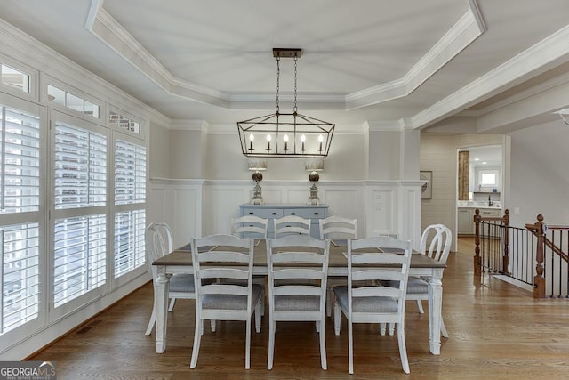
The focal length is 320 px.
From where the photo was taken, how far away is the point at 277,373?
2408 mm

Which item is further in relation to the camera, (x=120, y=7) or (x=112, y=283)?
(x=112, y=283)

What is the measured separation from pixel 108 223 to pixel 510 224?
250 inches

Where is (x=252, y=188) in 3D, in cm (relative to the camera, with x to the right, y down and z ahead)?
(-56, -3, 571)

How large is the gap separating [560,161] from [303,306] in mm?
5530

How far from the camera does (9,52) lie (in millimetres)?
2367

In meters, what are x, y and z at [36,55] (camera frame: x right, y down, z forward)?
(-2.02, -1.10, 2.62)

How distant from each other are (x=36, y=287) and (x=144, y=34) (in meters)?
2.32

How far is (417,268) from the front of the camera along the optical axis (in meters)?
2.65

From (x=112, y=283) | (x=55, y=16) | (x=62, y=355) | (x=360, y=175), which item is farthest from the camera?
(x=360, y=175)

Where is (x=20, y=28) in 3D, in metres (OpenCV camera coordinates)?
(-1.95, -1.19, 2.36)

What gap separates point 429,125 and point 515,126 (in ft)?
4.10

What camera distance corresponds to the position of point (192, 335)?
3010 mm

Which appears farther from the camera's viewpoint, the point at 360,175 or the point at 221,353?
the point at 360,175

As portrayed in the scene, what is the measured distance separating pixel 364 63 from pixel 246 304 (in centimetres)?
273

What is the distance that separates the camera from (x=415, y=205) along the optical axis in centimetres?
537

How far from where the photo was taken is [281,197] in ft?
18.8

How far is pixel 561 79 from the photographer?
12.3 feet

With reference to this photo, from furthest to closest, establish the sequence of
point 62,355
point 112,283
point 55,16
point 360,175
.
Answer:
point 360,175, point 112,283, point 62,355, point 55,16

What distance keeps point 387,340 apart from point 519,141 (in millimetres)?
4628

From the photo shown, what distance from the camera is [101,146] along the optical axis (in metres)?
3.50

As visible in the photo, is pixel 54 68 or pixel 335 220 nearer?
pixel 54 68

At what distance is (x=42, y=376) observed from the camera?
238cm
